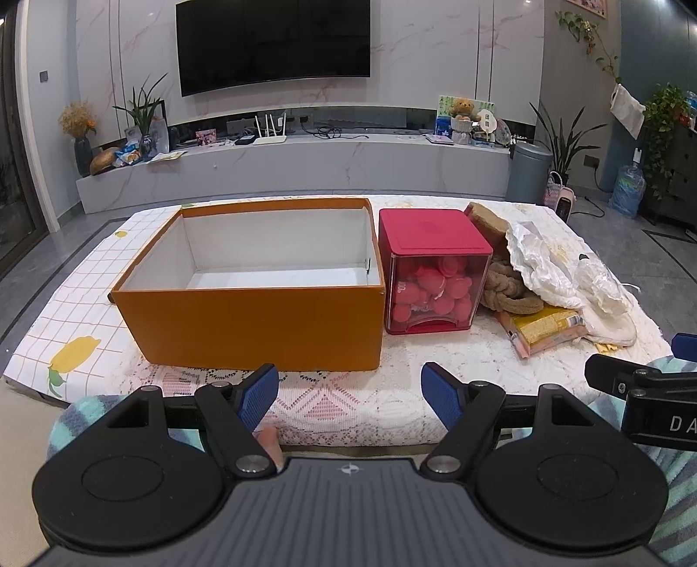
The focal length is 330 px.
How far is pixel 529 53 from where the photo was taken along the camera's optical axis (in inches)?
55.04

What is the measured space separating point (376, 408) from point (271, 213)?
11.72 inches

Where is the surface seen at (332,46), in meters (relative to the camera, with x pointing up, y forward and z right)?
(1.347, 1.422, -0.096)

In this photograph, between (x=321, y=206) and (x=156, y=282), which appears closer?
(x=156, y=282)

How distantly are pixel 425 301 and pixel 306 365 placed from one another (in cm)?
15.4

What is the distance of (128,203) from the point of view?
1.80m

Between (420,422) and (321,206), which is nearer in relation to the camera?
(420,422)

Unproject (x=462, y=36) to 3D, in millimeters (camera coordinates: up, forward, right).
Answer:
(1503, 1397, 669)

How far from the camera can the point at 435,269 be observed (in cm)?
34.6

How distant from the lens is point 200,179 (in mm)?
1750

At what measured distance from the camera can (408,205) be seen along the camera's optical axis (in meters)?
0.71

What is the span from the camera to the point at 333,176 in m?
1.77

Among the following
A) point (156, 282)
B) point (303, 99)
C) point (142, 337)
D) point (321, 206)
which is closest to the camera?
point (142, 337)

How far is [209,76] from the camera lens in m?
1.49

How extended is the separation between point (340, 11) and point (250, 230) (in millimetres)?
1647

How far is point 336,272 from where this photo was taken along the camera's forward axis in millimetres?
496

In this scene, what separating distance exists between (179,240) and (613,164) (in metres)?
2.79

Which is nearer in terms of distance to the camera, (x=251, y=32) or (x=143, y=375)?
(x=143, y=375)

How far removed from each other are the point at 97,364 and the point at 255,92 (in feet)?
6.08

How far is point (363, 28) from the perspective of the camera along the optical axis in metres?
1.35

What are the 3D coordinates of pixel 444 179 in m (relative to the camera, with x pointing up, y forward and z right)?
(0.654, 1.768, 0.552)

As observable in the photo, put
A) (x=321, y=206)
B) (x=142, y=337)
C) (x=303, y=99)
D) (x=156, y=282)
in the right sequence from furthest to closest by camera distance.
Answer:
1. (x=303, y=99)
2. (x=321, y=206)
3. (x=156, y=282)
4. (x=142, y=337)

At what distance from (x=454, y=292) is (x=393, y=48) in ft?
5.87
